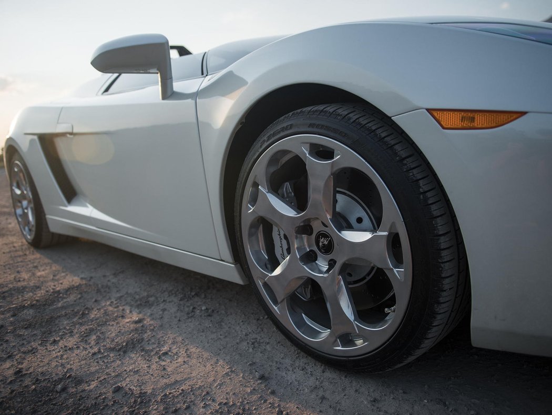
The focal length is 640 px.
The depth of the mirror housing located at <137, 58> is 1.93 metres.
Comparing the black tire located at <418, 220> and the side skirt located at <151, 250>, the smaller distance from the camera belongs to the black tire.
